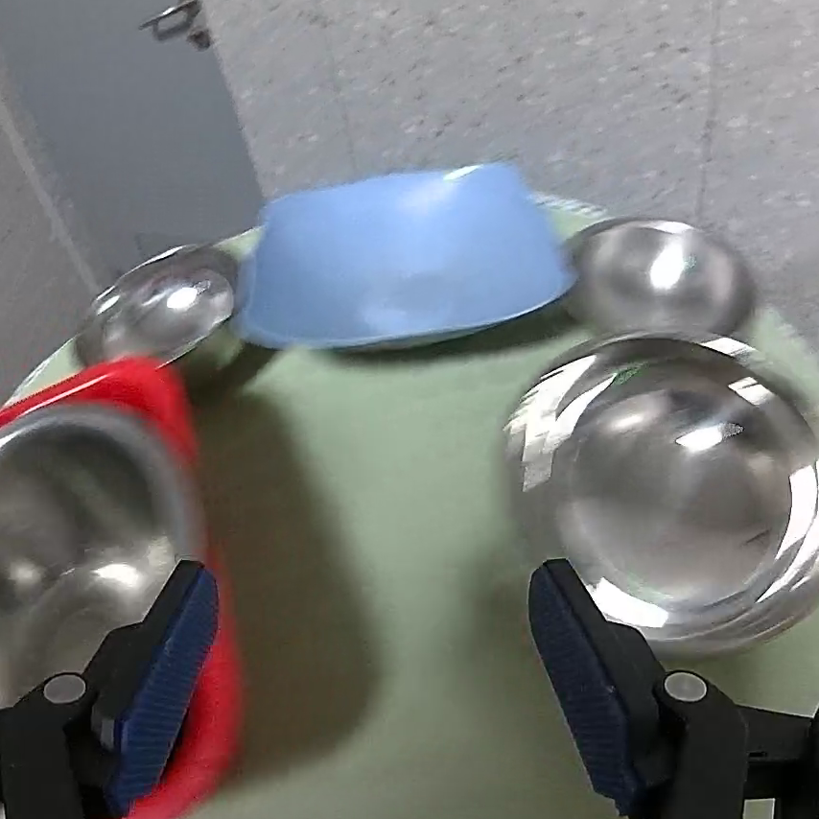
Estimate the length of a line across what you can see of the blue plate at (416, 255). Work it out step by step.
Real size ≈ 18.7 cm
Opposite edges: (240, 281), (555, 236)
Size in the image = sqrt((555 - 240)^2 + (281 - 236)^2) = 318 px
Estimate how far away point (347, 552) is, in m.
0.28
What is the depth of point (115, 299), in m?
0.38
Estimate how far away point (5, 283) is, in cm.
160.6
